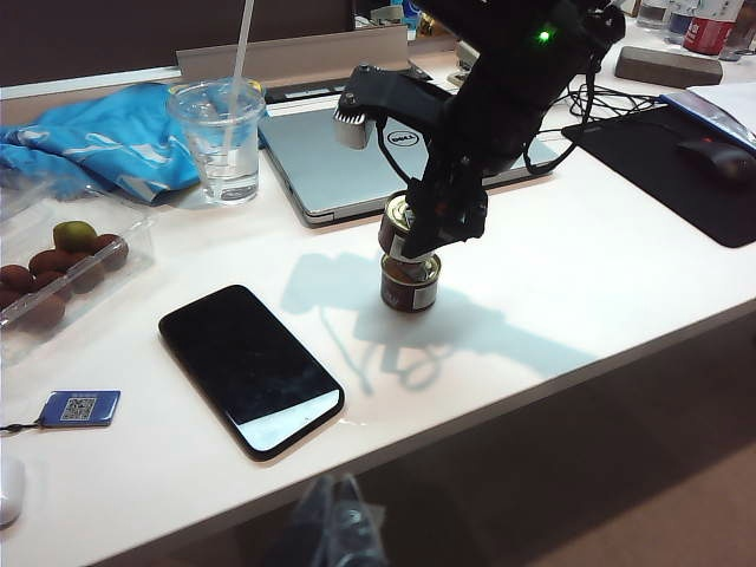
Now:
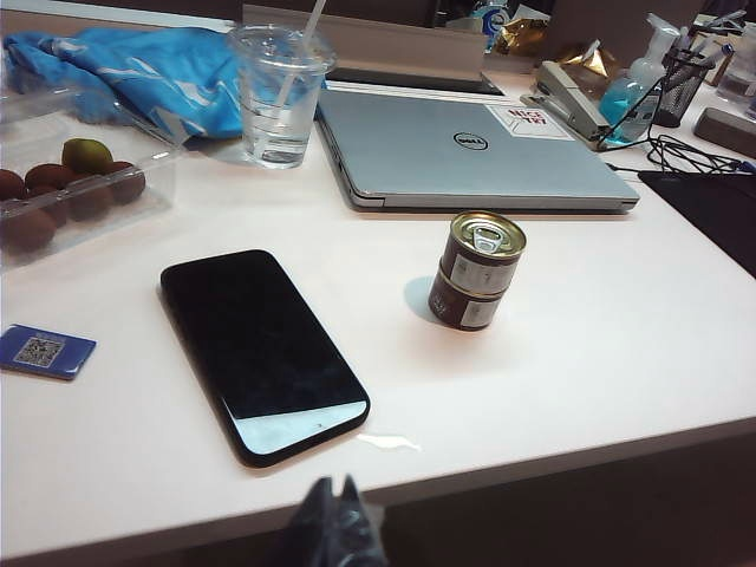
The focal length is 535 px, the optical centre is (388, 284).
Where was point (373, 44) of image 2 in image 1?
[303, 58]
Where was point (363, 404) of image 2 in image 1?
[337, 393]
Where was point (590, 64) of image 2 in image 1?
hidden
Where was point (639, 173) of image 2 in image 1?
[562, 130]
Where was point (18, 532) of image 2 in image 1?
[97, 543]
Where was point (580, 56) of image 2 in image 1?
hidden
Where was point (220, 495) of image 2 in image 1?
[240, 486]
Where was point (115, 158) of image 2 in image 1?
[98, 233]
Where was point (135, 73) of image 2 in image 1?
[96, 148]
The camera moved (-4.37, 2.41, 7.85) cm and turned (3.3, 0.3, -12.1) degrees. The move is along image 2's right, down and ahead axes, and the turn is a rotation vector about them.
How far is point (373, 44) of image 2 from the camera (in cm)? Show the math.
Match in image 1: (303, 58)
Lens distortion: small
With the camera's turn undone = (303, 58) rotated by (-3.3, -0.3, 12.1) degrees = (347, 80)
Shift in y = 80 - 44 = 36 px
Pixels from centre = 80 - 284 = -204 px
Depth = (focal length × move down - pixels from centre × move ahead) / shift = (535 × 2.41 - (-204) × 7.85) / 36 = (1289.35 - (-1601.4)) / 36 = 2890.75 / 36 = 80.3 cm
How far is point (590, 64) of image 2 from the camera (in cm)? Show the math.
Match in image 1: hidden, so can't triangulate
Depth by eye ≈ 80.1 cm
